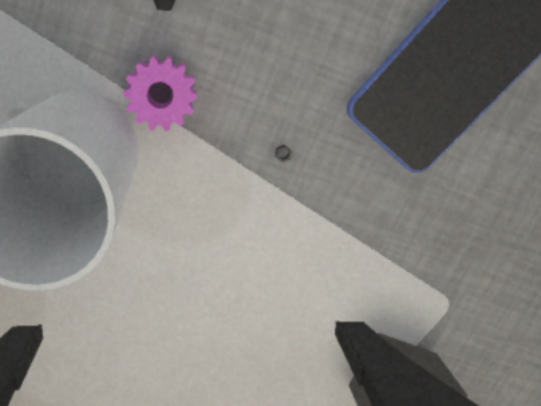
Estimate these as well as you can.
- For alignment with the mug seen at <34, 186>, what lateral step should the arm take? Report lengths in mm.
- Left by 100 mm.
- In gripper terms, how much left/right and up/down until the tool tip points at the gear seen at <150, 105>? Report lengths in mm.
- Left by 23 mm and up by 27 mm.
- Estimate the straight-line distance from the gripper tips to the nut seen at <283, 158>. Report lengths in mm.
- About 230 mm.
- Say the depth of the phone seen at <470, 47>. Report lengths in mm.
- About 323 mm.
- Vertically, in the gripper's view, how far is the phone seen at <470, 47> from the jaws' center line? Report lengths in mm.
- Up by 59 mm.
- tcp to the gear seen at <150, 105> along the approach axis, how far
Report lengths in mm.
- About 201 mm.
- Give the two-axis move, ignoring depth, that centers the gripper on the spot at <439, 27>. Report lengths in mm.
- Right by 152 mm and up by 71 mm.
